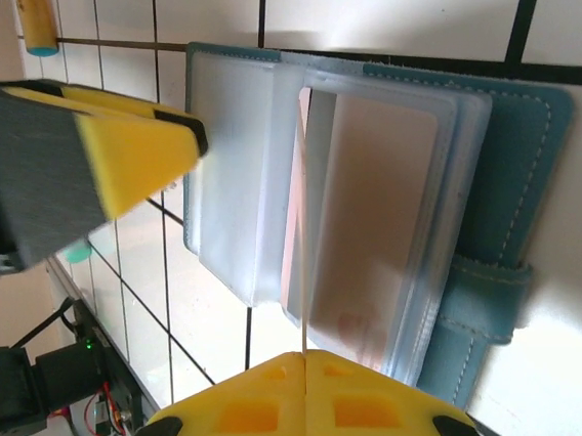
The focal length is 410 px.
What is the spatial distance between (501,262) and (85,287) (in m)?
0.500

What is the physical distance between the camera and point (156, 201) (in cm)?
27.5

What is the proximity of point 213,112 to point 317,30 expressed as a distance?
55 mm

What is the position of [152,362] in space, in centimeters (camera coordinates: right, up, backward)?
(-12.1, -12.6, -35.0)

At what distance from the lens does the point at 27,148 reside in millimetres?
126

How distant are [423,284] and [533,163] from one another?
4.0 cm

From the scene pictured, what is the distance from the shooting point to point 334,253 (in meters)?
0.130

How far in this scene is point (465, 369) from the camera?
4.45 inches

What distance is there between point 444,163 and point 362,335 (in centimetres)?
6.1

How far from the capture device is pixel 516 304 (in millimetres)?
100

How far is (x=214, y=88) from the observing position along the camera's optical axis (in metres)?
0.167

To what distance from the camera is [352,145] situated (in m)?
0.117

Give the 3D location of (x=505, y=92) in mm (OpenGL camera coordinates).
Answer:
(50, 29, -94)

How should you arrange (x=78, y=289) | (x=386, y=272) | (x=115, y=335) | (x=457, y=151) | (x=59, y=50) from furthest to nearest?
(x=78, y=289) > (x=115, y=335) > (x=59, y=50) > (x=386, y=272) > (x=457, y=151)

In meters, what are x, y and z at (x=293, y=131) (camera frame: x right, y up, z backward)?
(0.001, 0.030, -0.139)

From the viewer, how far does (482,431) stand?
119 millimetres

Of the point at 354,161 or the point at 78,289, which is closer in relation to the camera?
the point at 354,161

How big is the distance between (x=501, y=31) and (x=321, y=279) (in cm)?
8.7

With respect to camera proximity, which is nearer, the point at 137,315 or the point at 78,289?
the point at 137,315

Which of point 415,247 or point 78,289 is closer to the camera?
point 415,247

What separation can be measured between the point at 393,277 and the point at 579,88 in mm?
62

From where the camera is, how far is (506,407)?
0.112m

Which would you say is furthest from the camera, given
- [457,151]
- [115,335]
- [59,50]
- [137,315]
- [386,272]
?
[115,335]
